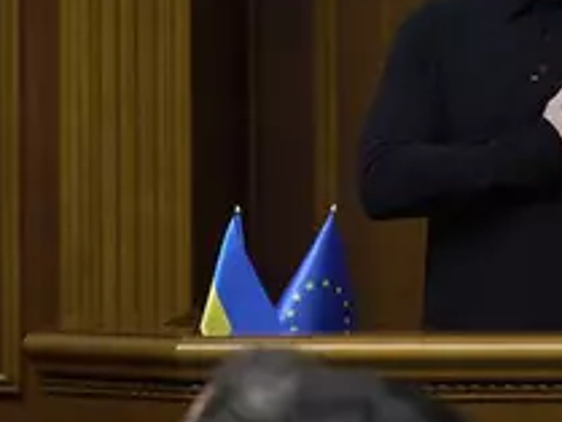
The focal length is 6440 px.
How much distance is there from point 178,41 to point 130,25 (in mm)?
97

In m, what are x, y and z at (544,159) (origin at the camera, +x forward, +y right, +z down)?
(8.96, 0.37, -0.07)

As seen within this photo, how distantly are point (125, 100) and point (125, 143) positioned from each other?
82mm

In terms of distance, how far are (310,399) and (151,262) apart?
6.99 m

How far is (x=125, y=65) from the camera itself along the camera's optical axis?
40.1ft

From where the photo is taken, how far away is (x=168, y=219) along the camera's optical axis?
1221cm

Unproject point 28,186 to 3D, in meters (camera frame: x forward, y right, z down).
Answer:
(12.36, -0.48, -0.05)

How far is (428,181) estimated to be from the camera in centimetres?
901

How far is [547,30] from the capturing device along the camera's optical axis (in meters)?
9.34

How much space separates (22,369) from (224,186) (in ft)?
2.78

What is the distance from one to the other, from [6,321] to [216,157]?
27.9 inches

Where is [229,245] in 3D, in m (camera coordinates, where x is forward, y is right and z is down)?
(9.04, -0.07, 0.05)

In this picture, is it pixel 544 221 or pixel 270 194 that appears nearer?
pixel 544 221

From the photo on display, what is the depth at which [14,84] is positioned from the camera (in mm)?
12327

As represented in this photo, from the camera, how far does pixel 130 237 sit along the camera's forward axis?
40.1 feet

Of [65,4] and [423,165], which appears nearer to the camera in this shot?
[423,165]

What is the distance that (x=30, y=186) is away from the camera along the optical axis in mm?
12361

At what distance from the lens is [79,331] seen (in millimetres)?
8779

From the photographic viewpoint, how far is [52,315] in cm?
1231

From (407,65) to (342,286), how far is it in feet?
1.09

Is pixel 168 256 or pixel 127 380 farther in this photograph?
pixel 168 256
